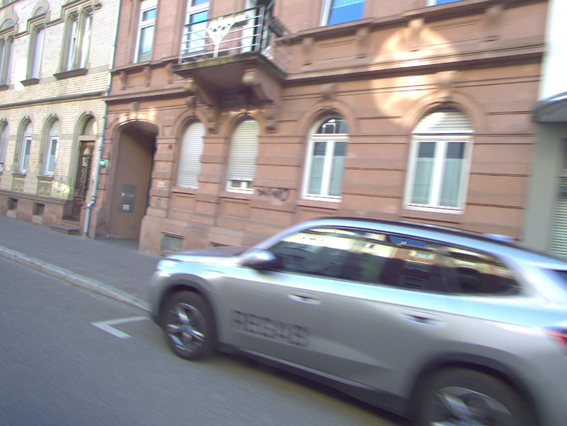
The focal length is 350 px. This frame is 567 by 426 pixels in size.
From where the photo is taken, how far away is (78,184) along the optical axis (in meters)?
12.9

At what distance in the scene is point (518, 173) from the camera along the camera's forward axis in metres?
5.21

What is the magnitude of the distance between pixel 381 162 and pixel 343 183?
853 mm

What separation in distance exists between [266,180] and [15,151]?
43.3 ft

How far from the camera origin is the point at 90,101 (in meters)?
12.4

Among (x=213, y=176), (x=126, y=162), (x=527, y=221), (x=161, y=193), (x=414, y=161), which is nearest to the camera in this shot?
(x=527, y=221)

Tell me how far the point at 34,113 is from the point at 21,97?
1306 millimetres

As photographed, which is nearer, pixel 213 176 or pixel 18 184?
pixel 213 176

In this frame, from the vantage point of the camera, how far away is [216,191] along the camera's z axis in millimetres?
8777

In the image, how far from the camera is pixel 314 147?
7.73m

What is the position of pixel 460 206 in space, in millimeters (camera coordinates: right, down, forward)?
(3086, -118, 5935)

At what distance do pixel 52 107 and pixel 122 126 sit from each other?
4551 mm

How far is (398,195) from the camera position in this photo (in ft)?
20.5

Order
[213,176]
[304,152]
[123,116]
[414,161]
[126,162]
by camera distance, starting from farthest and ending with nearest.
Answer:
[126,162] > [123,116] > [213,176] > [304,152] > [414,161]

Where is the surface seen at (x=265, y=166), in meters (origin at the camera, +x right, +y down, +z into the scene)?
(-0.38, -1.01, 7.98)

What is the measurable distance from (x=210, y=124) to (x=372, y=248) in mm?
6867

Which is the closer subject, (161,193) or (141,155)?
(161,193)

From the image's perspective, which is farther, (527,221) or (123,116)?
(123,116)

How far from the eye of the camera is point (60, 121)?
13.5 m

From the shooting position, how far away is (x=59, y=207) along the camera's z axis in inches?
504

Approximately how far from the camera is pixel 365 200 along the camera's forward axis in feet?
21.6

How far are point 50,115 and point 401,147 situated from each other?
535 inches

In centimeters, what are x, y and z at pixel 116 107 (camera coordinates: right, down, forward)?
(-527, -322, 1149)
